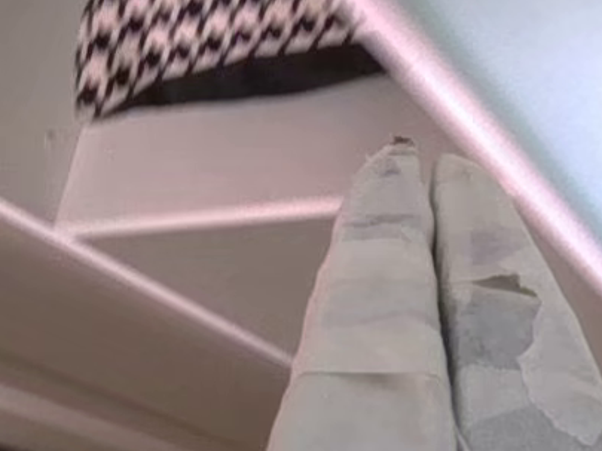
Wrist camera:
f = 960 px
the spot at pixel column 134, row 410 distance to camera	28.8 inches
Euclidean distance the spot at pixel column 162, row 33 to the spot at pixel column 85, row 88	2.0 inches
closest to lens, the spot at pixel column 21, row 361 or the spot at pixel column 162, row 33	the spot at pixel column 162, row 33
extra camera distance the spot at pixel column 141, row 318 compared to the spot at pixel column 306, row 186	8.4 inches
